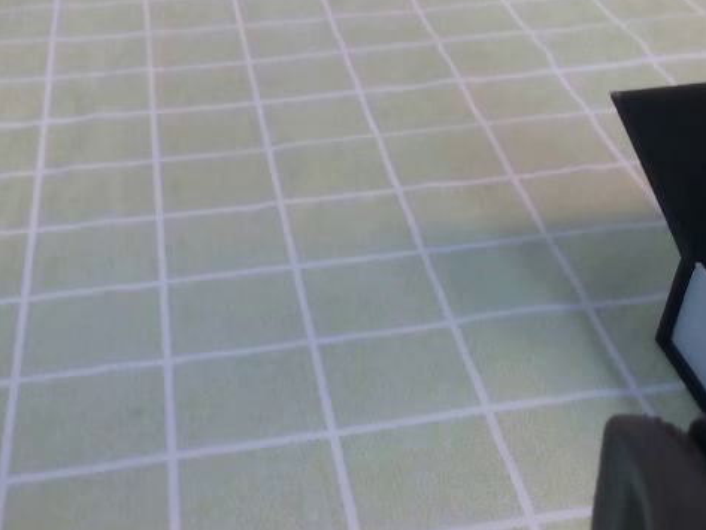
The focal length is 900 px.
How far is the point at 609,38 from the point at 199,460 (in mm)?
321

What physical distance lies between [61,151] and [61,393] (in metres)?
0.144

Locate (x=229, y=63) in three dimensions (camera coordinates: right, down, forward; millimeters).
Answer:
(-63, -102, 458)

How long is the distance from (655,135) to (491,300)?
84 millimetres

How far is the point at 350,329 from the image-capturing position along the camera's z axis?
0.315m

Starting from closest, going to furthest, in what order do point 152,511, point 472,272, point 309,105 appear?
1. point 152,511
2. point 472,272
3. point 309,105

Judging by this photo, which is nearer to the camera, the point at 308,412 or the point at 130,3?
the point at 308,412

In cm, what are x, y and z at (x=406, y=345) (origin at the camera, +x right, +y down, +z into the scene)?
(1.8, 2.8, 30.9)

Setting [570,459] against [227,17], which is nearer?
[570,459]

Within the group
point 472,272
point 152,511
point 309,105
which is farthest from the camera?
point 309,105

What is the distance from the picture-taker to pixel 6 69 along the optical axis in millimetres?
453

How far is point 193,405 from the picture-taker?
0.289 meters

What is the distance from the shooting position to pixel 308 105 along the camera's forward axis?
427 mm

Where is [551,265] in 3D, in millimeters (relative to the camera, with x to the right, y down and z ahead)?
(74, 0, 341)

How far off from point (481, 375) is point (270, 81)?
21.0 cm

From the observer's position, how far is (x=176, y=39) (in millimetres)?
476

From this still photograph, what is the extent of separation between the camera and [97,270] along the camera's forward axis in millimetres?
339

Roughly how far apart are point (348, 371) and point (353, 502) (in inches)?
2.04

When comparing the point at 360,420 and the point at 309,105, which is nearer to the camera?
the point at 360,420

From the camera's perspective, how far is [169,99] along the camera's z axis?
1.419 feet

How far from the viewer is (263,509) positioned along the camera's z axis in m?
0.259

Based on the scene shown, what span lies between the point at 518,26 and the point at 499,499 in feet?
0.978

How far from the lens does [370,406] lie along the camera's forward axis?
28.9 centimetres
